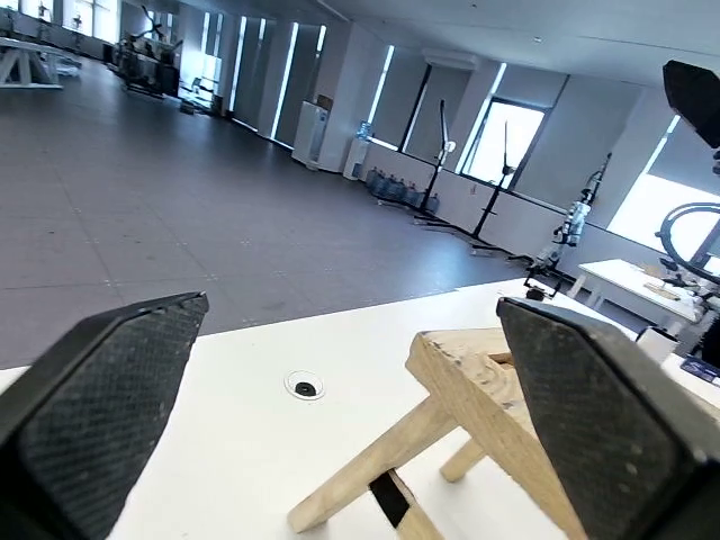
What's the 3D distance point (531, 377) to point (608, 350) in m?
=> 0.021 m
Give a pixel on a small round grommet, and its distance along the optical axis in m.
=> (304, 388), 0.483 m
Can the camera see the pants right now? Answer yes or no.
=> no
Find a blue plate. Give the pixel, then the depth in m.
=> not visible
